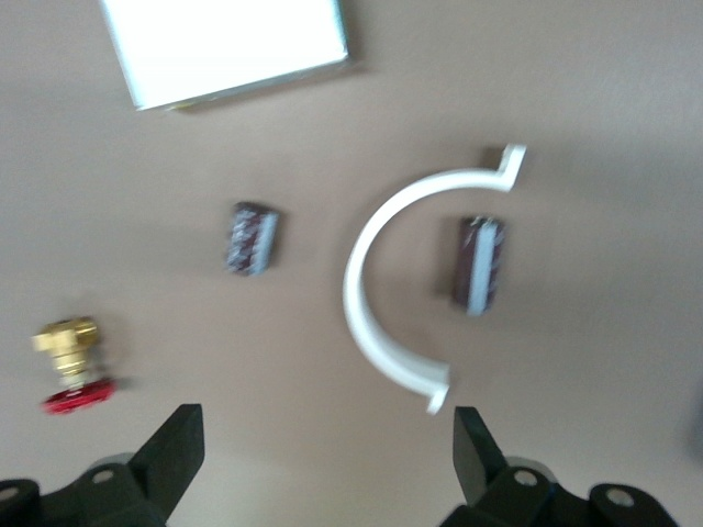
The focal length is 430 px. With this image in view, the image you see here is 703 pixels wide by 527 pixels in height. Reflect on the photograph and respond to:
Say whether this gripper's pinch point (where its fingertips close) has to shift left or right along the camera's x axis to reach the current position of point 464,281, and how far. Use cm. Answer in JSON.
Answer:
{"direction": "right", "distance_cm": 8.4}

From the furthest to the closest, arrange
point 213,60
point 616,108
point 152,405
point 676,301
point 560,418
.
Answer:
point 152,405 → point 560,418 → point 676,301 → point 616,108 → point 213,60

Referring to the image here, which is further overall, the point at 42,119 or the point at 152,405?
the point at 152,405

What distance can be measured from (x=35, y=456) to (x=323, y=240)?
1.270 ft

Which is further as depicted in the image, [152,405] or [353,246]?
[152,405]

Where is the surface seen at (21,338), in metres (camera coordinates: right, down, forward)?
(-0.299, 0.063, 0.378)

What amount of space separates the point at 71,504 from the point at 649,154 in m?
0.33

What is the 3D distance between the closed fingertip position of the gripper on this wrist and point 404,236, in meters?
0.17

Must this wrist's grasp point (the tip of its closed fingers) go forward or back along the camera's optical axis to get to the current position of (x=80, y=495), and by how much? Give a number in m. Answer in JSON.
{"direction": "back", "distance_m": 0.066}

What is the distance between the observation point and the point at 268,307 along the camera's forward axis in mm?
340

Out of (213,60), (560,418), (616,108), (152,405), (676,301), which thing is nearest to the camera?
(213,60)

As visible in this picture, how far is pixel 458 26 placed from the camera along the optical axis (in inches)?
10.10

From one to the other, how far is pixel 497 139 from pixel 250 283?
207 mm

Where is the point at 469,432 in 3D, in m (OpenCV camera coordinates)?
(0.035, 0.050, 0.130)

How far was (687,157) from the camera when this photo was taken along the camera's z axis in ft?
0.88

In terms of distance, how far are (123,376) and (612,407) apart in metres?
0.42

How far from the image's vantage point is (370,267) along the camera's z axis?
31.8 centimetres

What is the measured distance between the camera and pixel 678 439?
0.34 meters

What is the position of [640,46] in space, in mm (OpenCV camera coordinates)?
(169, -131, 250)

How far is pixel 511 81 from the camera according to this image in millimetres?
264

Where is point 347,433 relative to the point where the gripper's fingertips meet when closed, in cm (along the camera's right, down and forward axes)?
(0.4, 8.4, 21.1)

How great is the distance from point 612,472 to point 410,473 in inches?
6.77

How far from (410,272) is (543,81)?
0.15 meters

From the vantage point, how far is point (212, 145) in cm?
29.8

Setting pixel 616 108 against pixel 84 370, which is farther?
pixel 84 370

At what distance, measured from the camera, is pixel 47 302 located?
36.1 centimetres

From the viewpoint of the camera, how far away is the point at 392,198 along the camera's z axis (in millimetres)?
276
